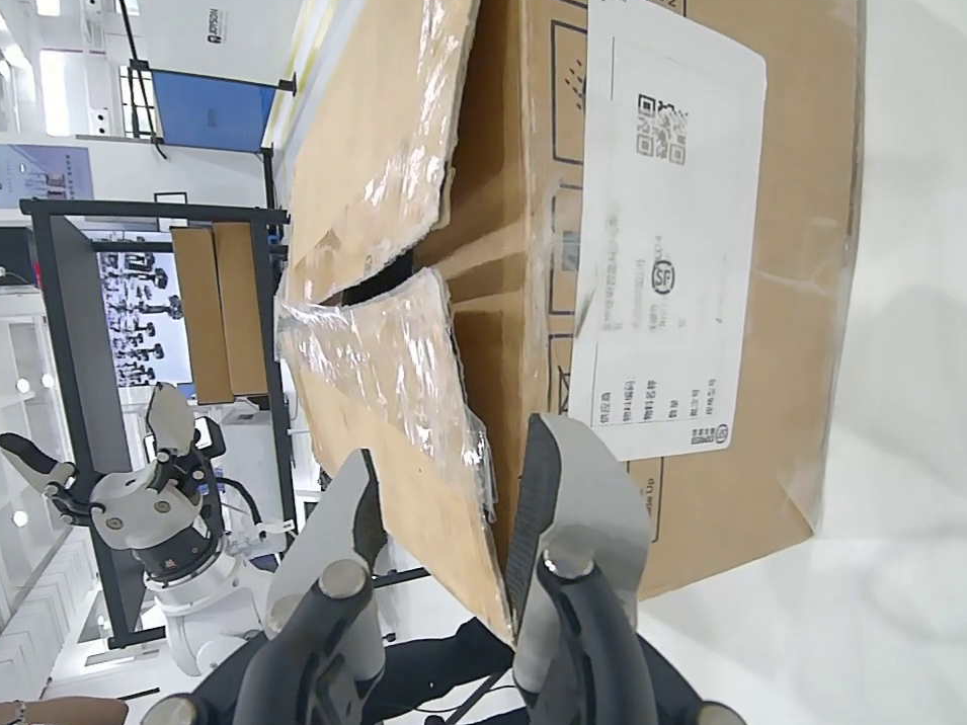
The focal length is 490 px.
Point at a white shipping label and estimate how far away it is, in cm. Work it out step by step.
Pixel: (671, 221)
Edges: (657, 456), (678, 14)
Apparent size = √((678 - 657)² + (456 - 14)²) = 442 px
True size ≈ 13.0 cm
Depth = focal length × true size / apparent size = 490 × 13.0 / 442 = 14.4 cm
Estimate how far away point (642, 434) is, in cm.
15.6
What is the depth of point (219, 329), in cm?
82.7
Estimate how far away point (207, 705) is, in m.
0.07
